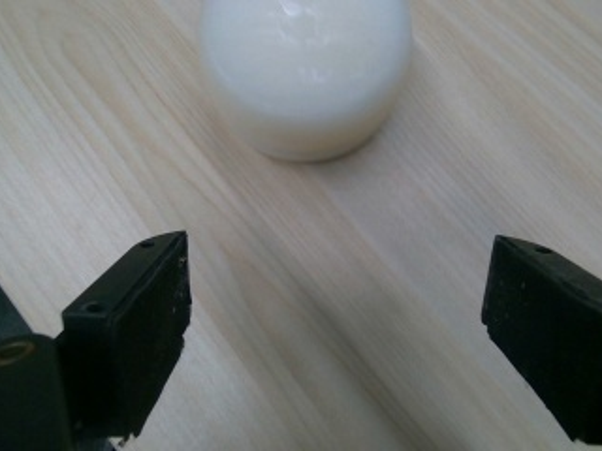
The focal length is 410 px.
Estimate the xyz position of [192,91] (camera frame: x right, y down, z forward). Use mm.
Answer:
(-40, -50, 151)

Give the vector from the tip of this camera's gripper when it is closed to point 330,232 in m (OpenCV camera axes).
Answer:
(0.003, -0.004, 0.030)

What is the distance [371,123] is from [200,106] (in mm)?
66

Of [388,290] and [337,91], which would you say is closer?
[337,91]

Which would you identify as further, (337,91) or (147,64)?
(147,64)

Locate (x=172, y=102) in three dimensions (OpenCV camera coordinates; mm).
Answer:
(-48, -46, 150)

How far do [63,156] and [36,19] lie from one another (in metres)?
0.06

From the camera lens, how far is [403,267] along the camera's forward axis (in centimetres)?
14.1

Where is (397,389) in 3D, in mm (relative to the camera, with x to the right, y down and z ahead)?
(32, 54, 135)

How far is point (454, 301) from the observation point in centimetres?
13.9

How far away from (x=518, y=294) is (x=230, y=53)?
0.09 metres

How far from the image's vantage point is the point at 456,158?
0.484 ft

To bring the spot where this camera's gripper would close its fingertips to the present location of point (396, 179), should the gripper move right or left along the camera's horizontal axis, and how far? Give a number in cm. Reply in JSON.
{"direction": "right", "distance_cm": 2.6}

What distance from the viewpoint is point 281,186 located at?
145 mm

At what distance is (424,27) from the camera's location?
0.511 feet

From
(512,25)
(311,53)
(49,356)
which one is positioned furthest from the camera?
(512,25)

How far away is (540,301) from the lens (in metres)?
0.08

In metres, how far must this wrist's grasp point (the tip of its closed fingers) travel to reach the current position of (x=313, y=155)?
0.04

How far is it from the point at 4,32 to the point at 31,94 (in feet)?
0.09

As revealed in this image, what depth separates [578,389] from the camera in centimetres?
6.8

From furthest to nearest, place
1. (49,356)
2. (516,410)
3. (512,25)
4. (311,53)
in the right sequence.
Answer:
(512,25) → (516,410) → (311,53) → (49,356)

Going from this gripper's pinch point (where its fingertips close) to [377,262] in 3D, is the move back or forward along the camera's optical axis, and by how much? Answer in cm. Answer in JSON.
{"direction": "forward", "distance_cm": 2.9}

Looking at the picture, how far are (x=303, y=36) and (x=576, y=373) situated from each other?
96mm

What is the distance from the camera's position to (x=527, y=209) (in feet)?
0.47

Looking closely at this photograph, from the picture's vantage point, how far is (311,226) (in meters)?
0.14

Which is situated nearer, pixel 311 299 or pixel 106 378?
pixel 106 378

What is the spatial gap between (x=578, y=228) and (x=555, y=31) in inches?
3.00
